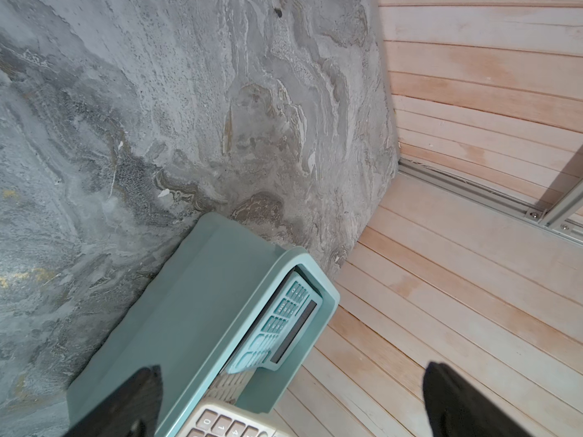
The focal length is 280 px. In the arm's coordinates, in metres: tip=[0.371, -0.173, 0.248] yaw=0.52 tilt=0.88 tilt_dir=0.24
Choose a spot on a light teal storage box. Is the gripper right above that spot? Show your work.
Light teal storage box: at (203, 303)
Where the gripper would land: (64, 157)
Gap right in the picture ≈ 0.031 m
Gap up in the picture ≈ -0.125 m
Picture right, in the arm's axes = (cos(yaw), sin(yaw)) = (cos(0.52), sin(0.52)) = (0.868, 0.497)
Picture up, in the arm's axes = (-sin(yaw), cos(yaw)) = (-0.497, 0.868)
Move = gap right × picture right + gap up × picture up = 0.031 × (0.868, 0.497) + (-0.125) × (-0.497, 0.868) = (0.089, -0.093) m
Goal = tip + move = (0.371, -0.173) + (0.089, -0.093) = (0.460, -0.266) m
Length of the move = √(0.089² + (-0.093)²) = 0.129 m
Lined up (within 0.02 m)? 0.129 ≥ 0.02, so no
